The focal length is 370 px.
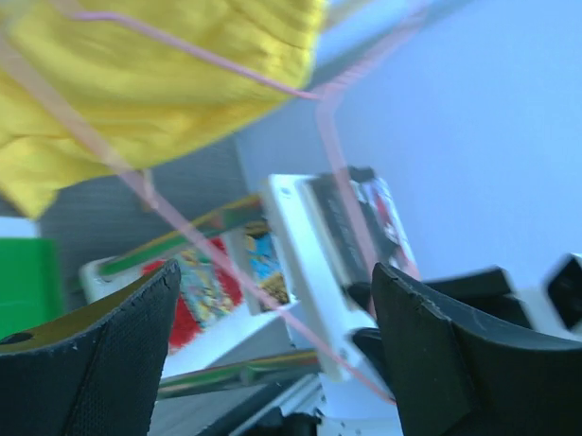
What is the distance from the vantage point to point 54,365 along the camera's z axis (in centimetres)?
6.1

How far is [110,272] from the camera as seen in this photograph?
0.46m

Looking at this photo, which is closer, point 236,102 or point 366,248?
point 236,102

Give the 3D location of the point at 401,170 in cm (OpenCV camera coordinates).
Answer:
(26.8, -11.4, 89.9)

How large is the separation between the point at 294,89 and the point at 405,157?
579 mm

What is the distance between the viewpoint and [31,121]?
476 millimetres

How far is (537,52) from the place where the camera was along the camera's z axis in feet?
2.55

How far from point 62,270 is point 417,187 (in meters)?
0.74

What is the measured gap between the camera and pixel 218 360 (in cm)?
68.4

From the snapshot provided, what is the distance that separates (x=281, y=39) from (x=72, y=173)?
33.7cm

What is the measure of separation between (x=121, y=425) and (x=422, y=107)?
0.92 m

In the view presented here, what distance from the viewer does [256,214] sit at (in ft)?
1.19

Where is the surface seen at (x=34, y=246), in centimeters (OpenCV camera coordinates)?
(-33.2, 3.7, 47.3)

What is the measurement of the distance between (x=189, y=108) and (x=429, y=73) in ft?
2.21

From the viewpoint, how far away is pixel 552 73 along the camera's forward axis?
763 mm

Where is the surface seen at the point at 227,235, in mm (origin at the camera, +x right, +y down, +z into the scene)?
(-122, 35, 715)

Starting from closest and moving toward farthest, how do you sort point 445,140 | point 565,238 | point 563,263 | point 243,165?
1. point 563,263
2. point 565,238
3. point 445,140
4. point 243,165

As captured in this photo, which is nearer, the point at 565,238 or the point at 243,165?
the point at 565,238

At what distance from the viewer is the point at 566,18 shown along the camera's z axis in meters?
0.75

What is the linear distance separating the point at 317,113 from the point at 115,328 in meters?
0.97

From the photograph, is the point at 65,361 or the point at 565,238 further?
the point at 565,238

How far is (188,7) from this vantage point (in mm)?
343

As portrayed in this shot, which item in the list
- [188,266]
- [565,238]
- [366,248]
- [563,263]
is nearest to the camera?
[563,263]
